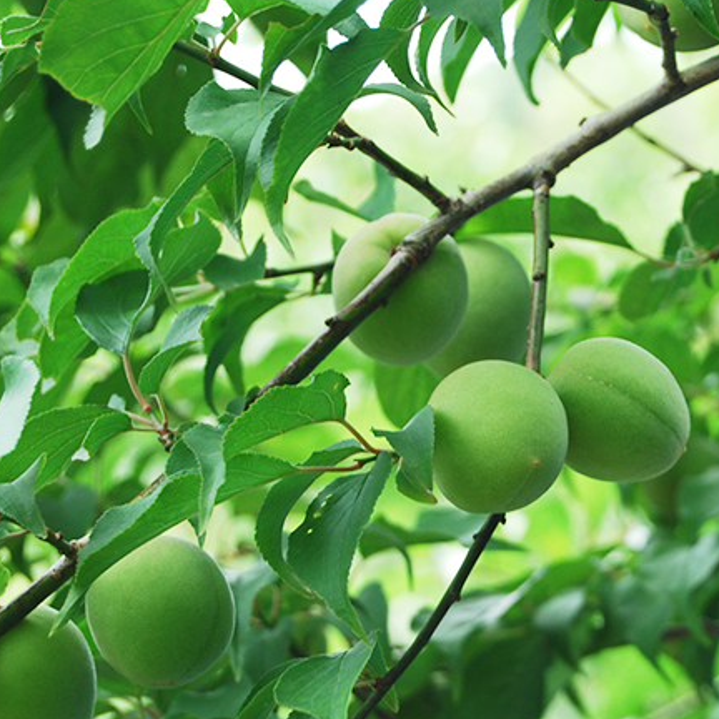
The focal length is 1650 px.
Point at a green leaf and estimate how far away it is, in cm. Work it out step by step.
Location: (318, 112)
Edge pixels: (268, 218), (375, 29)
Apparent span = sqrt((375 - 268)**2 + (218 - 29)**2) = 217 px
Physical span ~ 5.6 cm
Depth = focal length * physical span / apparent span = 1650 * 5.6 / 217 = 42.6 cm
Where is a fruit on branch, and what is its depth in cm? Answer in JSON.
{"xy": [27, 691], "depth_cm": 44.7}
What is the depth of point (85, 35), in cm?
41.5
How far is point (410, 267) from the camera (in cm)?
44.6
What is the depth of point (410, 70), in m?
0.448
